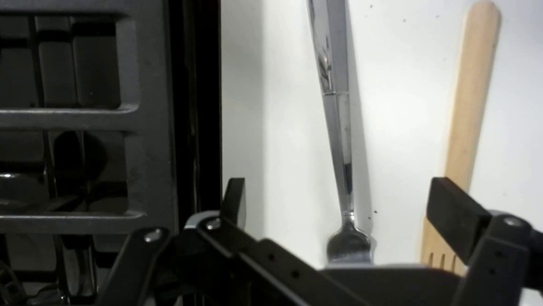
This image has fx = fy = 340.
Query: Distance of the spot at pixel x=384, y=207 from the lens, in cm?
Result: 19.8 centimetres
Query: Find the tabletop. Give the pixel, then the depth in cm.
Result: x=397, y=120, 18.7 centimetres
